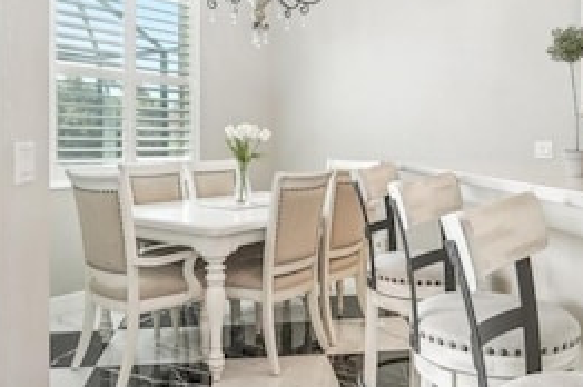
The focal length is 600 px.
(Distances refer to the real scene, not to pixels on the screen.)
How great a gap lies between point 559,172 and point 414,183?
749 mm

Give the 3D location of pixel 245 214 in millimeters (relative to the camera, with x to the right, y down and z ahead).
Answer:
(-234, 98, 3310)

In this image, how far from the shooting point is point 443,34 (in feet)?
13.7

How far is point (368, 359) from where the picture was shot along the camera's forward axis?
215 cm

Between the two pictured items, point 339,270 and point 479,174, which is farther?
point 339,270

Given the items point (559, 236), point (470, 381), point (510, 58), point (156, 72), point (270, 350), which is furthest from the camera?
point (156, 72)

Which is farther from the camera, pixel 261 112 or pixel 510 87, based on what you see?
pixel 261 112

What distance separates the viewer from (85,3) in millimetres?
4186

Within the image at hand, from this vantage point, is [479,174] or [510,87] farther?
[510,87]

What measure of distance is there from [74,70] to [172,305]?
2.00 metres

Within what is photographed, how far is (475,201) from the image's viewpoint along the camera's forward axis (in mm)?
2564

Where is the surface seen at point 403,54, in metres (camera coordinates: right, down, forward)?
(0.88, -1.08, 4.49)

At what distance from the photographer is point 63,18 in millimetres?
4045

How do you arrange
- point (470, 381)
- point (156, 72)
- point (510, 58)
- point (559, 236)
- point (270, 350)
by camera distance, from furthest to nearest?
point (156, 72) > point (510, 58) > point (270, 350) > point (559, 236) > point (470, 381)

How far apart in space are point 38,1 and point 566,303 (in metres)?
1.88

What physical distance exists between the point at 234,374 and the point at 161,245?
0.76m

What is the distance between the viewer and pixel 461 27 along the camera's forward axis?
407 cm

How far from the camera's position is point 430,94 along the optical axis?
4.33 m

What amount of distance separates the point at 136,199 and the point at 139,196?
25mm

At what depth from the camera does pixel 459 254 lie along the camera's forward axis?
1.03 m

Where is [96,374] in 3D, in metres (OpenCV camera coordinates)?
(-0.94, 0.87, 3.13)

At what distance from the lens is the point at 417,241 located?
3.92m

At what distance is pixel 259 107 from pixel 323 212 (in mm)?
2456
